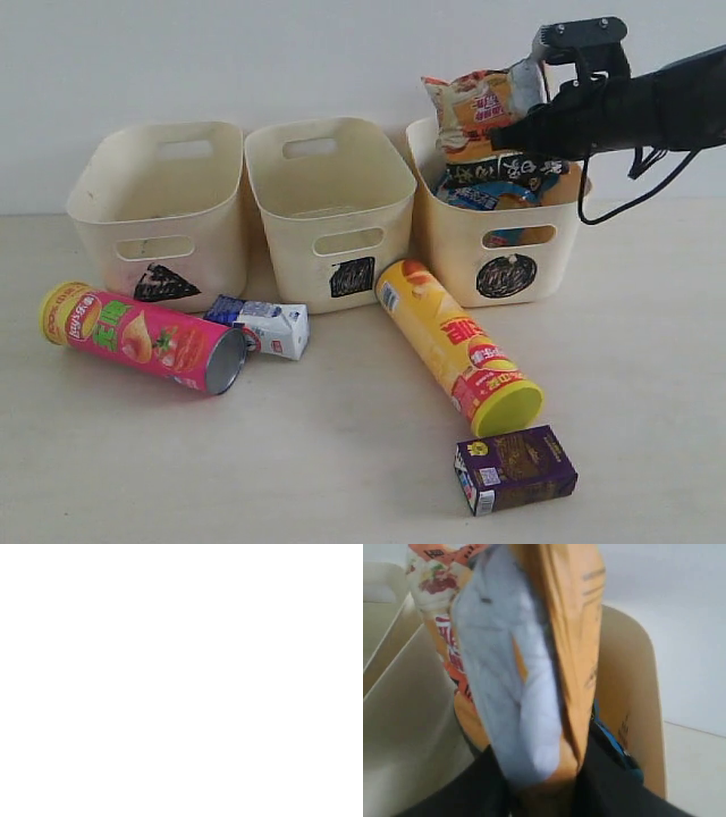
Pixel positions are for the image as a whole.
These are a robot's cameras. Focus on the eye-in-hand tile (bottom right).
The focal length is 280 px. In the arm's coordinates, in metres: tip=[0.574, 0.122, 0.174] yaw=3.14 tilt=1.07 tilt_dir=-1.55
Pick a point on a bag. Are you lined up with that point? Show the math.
Bag: pixel (528, 658)
Where the gripper would land if it went straight down: (542, 742)
Offset right in the image ≈ -0.001 m
Offset up in the image ≈ -0.011 m, after correcting for the viewing angle (in raw pixels, the point is above the landing spot)
Image right, in the arm's axes = (cos(yaw), sin(yaw)) = (cos(3.14), sin(3.14)) = (-1.000, 0.002)
Image up, in the arm's axes = (-sin(yaw), cos(yaw)) = (-0.002, -1.000)
Move = offset right × image right + offset up × image up = -0.001 × (-1.000, 0.002) + (-0.011) × (-0.002, -1.000) = (0.001, 0.011) m
Target = tip + move = (0.574, 0.122) + (0.001, 0.011) = (0.575, 0.133) m
Length of the move = √(0.001² + 0.011²) = 0.011 m
Lined up (within 0.02 m)? 0.011 < 0.02, so yes
